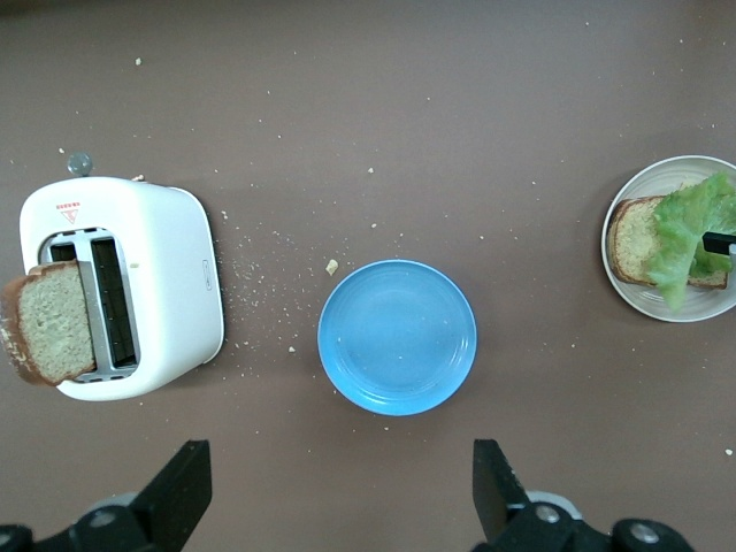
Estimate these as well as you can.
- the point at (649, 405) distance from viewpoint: 57 centimeters
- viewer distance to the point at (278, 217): 57 centimeters
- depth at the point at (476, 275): 56 centimeters
